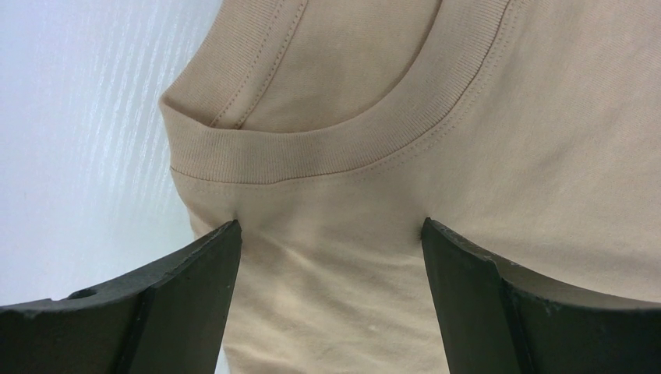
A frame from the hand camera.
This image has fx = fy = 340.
- How far into the scene is the ribbed collar at (312, 148), counting from the camera? Answer in a sentence.
- From where the picture was taken, the ribbed collar at (312, 148) is about 141 millimeters away.
- Length of the straight line joining the ribbed collar at (312, 148) and the spot at (608, 244)? Answer in a sentence.
- The distance from the ribbed collar at (312, 148) to the spot at (608, 244) is 141 millimeters.
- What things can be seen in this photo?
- A tan garment with a ribbed neckband, a pale surface beneath it and two dark gripper fingers are in view.
- How far back from the lens is the spot at (23, 40)? Answer in a sentence.
- The z-distance from the camera to the spot at (23, 40) is 139 millimeters.
- Compared with the spot at (55, 328), is the spot at (608, 244) farther from the camera? (yes/no)
- Yes
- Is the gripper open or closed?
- The gripper is open, with a clear gap between its two fingers.
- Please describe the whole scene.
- A tan fabric garment, which looks like a shirt, fills most of the view, with its ribbed neckband curving across the upper part. It lies on a pale, whitish surface that shows on the left. Two dark gripper fingers reach in from the bottom corners and touch or nearly touch the cloth.
